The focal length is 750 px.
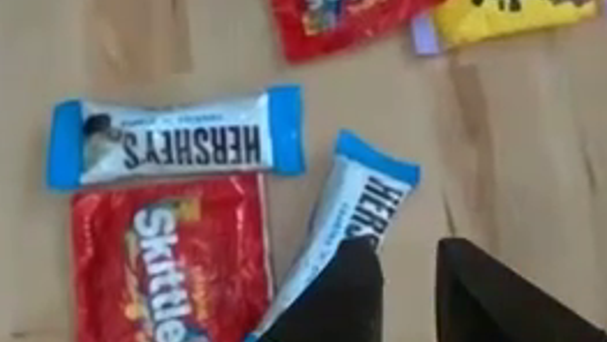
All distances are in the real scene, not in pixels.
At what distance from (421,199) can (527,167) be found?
0.04m

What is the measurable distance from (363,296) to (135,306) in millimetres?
203

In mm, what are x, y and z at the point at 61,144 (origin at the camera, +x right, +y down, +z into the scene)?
(-90, -10, 284)

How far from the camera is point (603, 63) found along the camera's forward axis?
284 mm

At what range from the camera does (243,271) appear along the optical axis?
27.2 cm

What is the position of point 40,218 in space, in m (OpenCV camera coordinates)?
(-0.099, 0.018, 0.290)

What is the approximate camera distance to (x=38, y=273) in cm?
28.4

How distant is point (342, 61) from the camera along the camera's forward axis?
0.29 m

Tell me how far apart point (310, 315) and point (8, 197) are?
24.3cm

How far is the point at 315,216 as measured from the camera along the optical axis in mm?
270

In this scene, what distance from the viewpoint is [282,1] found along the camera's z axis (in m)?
0.30

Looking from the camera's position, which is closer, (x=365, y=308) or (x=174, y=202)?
(x=365, y=308)

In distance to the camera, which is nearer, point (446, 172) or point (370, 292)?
point (370, 292)

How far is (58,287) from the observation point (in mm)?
282

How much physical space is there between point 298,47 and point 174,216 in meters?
0.08

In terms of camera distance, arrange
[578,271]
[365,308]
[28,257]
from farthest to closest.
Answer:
[28,257], [578,271], [365,308]

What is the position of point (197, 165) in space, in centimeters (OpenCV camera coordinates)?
(-3.9, -0.2, 28.0)

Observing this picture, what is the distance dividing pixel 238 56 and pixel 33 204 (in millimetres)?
97

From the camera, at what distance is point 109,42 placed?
0.31 meters

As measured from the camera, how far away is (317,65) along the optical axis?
295 mm

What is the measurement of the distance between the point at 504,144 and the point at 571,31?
0.06 metres

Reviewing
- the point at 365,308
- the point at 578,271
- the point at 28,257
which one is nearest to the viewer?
the point at 365,308

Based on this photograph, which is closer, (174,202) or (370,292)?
(370,292)
